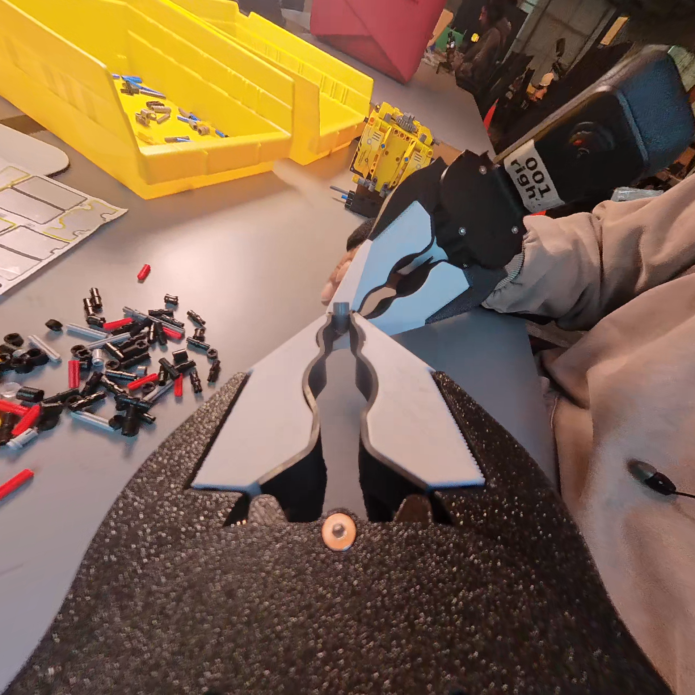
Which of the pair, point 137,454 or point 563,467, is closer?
point 137,454

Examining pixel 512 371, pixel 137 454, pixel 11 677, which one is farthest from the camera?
pixel 512 371

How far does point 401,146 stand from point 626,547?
43.4 cm

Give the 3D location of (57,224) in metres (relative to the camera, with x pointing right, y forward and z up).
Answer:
(-0.233, 0.235, 0.099)

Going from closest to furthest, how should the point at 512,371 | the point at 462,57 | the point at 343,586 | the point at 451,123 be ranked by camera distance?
the point at 343,586, the point at 512,371, the point at 451,123, the point at 462,57

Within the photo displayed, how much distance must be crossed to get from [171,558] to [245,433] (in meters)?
0.029

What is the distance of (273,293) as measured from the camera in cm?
26.9

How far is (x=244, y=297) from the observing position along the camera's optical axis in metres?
0.255

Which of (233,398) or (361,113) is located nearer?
(233,398)

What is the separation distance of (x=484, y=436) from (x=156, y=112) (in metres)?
0.540

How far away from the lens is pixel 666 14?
3.816m

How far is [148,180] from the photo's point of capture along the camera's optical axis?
25.7 cm

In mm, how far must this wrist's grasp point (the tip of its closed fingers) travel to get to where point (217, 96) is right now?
433

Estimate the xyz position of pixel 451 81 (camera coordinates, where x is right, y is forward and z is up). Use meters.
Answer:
(0.434, 1.221, 1.112)

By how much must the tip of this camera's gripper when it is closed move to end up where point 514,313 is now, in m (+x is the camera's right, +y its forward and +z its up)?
(0.218, 0.229, 0.030)

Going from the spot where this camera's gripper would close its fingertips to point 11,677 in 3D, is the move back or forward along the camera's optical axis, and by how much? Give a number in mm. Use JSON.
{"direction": "back", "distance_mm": 45}

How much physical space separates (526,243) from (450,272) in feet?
0.590

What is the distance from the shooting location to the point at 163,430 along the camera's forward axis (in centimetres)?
17.3

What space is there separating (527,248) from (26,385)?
0.409 m

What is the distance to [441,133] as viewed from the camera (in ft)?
2.185

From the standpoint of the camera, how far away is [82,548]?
0.133 m

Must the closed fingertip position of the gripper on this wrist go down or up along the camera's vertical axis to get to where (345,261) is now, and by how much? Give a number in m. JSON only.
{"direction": "up", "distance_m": 0.047}

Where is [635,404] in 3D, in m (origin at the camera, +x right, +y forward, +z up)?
(0.212, 0.214, -0.042)

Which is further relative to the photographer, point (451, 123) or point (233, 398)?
point (451, 123)

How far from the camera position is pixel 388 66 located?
2.650 ft

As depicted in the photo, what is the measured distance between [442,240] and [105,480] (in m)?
0.236

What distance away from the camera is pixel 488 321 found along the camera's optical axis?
0.356 metres
